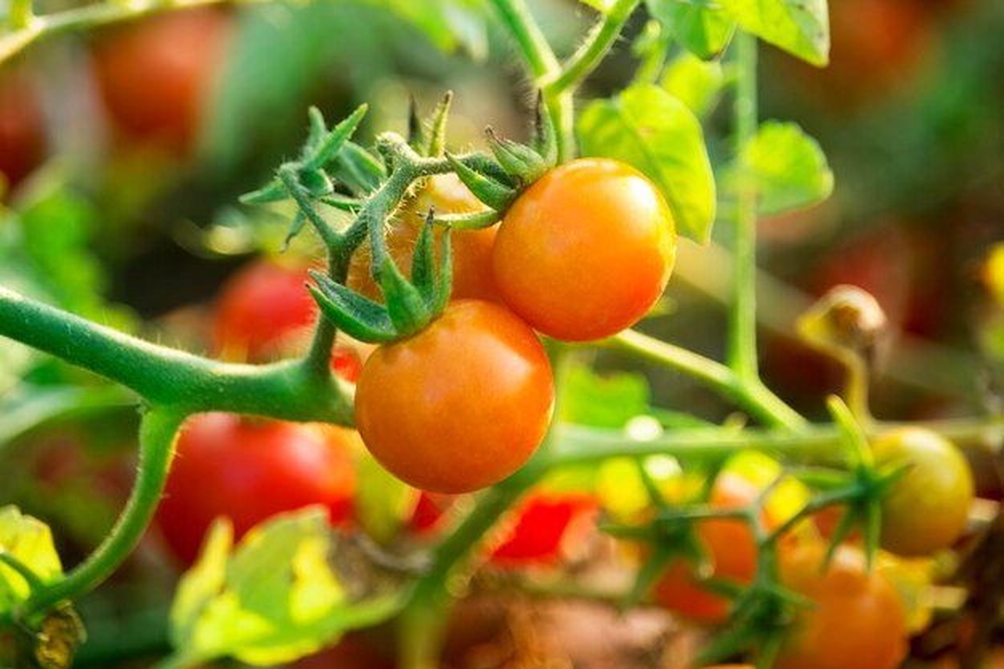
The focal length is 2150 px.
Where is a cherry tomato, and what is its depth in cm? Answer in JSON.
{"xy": [457, 400], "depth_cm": 25.6}
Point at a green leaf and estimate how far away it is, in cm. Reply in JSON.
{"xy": [656, 150], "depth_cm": 29.1}
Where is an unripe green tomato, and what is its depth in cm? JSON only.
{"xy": [924, 491], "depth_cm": 31.9}
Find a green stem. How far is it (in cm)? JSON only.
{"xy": [744, 220], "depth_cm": 34.5}
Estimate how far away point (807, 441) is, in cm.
33.9
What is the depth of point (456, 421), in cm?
25.6
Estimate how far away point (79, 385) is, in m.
0.41
